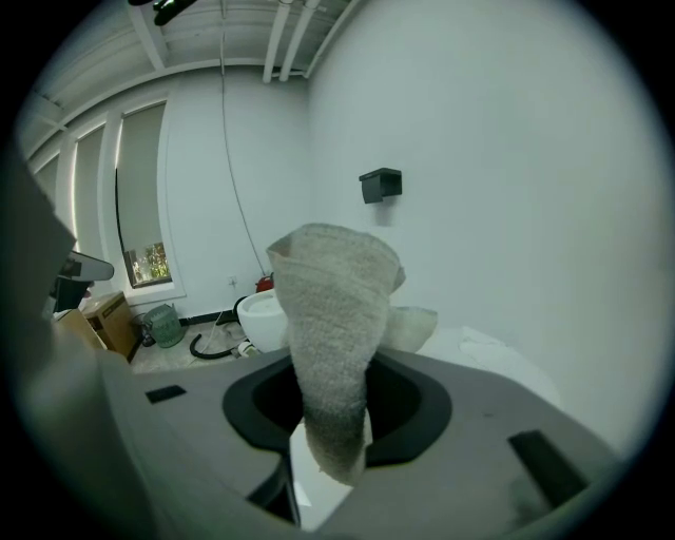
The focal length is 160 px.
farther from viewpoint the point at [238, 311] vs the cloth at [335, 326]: The point at [238, 311]
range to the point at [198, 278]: 132.5 cm
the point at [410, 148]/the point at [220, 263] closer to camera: The point at [410, 148]
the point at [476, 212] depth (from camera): 38.6 cm
